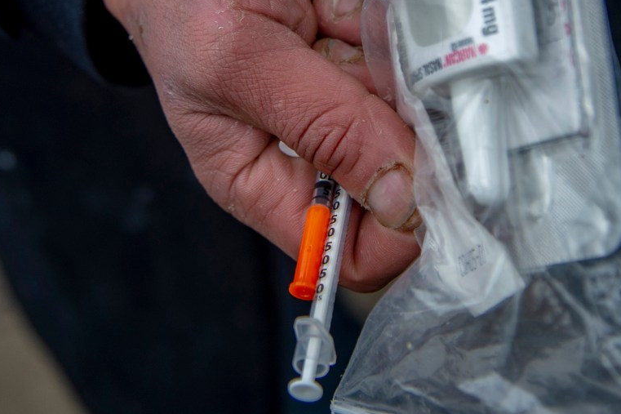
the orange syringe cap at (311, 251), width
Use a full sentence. Width-wise, the orange syringe cap at (311, 251) comes in at 0.007 m.
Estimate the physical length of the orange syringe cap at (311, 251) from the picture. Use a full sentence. In real life, the orange syringe cap at (311, 251) is about 0.027 m long.
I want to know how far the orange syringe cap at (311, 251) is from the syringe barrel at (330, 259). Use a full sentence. The segment joining the orange syringe cap at (311, 251) and the syringe barrel at (330, 259) has a length of 0.009 m.
